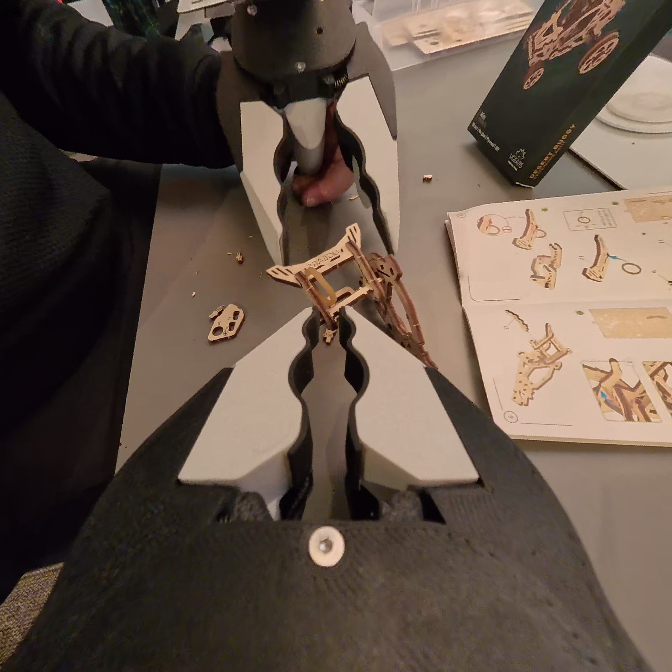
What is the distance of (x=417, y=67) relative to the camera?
0.410m

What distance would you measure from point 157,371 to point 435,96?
1.382 feet

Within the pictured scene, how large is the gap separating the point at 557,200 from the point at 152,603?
296mm

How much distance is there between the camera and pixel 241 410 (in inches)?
3.09

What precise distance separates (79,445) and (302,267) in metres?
0.196

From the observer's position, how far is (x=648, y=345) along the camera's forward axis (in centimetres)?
17.0

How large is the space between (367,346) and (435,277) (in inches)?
5.45

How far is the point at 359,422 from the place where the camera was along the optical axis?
76 millimetres

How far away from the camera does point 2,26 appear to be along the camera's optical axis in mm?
232

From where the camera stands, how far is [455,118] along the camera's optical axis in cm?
33.0

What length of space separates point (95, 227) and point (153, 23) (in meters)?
2.077

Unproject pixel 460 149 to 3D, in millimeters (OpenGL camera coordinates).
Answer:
(121, 183, -300)

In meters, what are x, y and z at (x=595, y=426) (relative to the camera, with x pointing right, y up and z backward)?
(0.126, -0.044, -0.149)

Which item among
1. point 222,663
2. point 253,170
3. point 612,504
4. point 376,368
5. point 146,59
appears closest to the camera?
point 222,663

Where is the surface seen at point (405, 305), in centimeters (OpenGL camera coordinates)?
(3.7, 1.7, -16.4)

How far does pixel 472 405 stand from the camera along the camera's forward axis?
0.270ft

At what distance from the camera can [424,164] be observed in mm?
294

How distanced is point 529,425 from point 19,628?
4.000 feet

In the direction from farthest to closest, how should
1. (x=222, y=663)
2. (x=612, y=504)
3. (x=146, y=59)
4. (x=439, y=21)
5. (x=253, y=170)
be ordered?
(x=439, y=21) > (x=146, y=59) > (x=253, y=170) > (x=612, y=504) > (x=222, y=663)

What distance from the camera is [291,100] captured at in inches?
7.57

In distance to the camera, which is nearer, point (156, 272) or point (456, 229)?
point (456, 229)

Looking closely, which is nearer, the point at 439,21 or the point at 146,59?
the point at 146,59

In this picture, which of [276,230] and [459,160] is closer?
[276,230]
